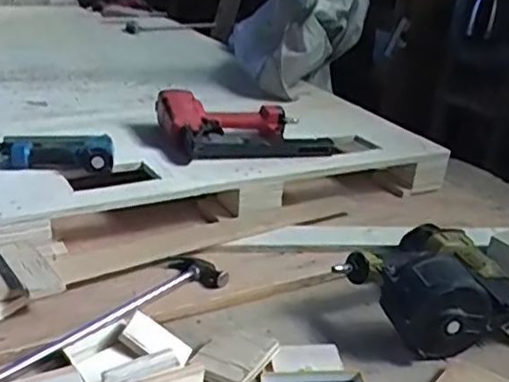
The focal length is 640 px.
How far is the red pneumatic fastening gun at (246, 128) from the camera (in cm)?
125.3
